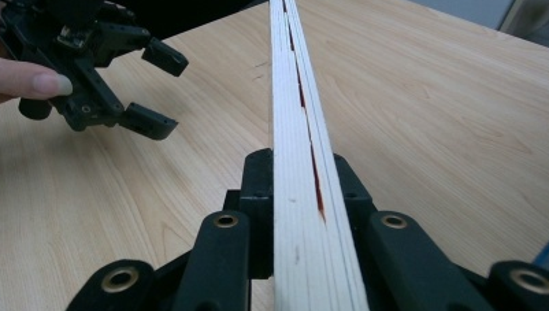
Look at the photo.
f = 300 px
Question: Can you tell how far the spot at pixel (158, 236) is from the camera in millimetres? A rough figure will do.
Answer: 220

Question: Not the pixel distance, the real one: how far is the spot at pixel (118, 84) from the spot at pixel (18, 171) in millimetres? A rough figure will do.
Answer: 142

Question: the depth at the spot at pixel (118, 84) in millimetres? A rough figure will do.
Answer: 355

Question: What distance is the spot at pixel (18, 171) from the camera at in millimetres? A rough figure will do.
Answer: 269

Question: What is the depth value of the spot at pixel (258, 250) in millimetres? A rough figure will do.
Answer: 82

